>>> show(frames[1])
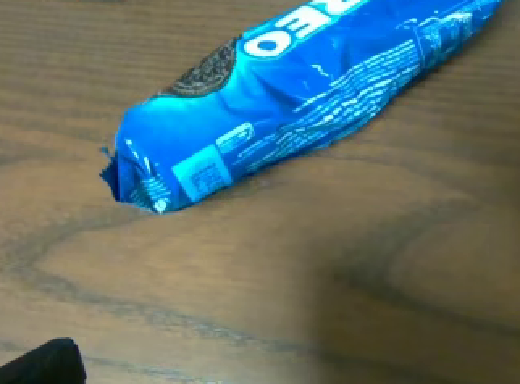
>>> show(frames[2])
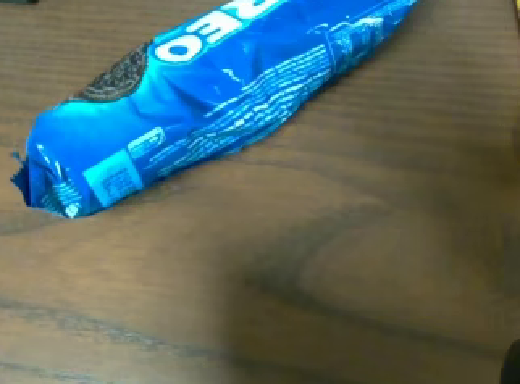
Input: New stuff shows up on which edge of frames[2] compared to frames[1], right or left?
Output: Right.
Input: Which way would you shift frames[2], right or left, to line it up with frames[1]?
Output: Right.
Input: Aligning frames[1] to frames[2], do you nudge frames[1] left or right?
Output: Left.
